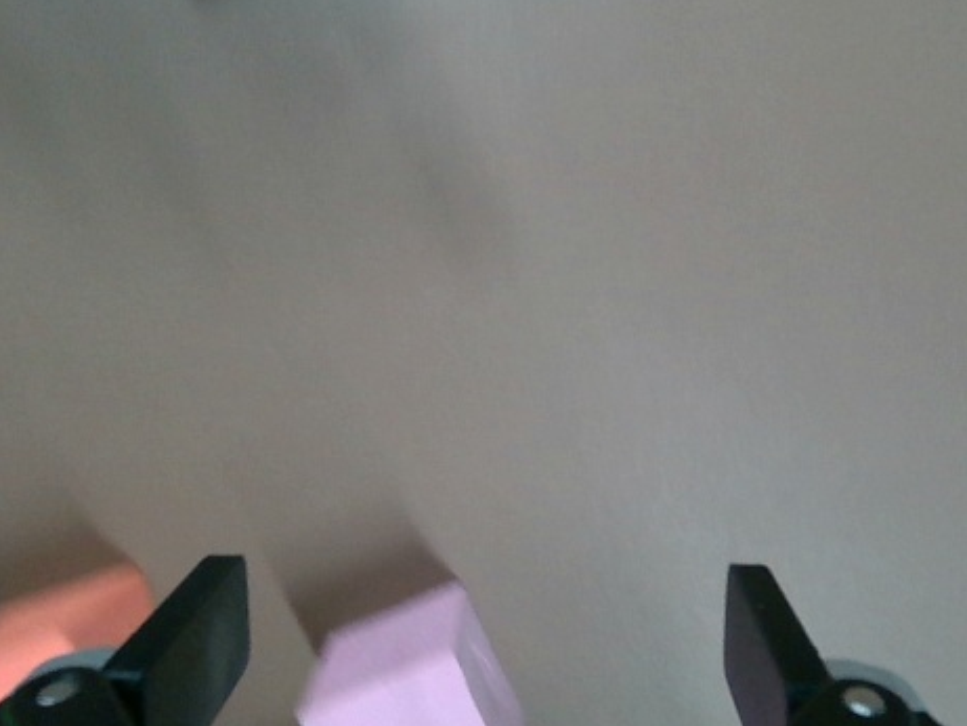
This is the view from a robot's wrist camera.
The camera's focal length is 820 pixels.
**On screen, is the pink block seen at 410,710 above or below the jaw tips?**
below

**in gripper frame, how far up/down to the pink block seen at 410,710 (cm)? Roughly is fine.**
down by 9

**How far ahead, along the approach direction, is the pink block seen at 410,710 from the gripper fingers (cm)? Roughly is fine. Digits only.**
11

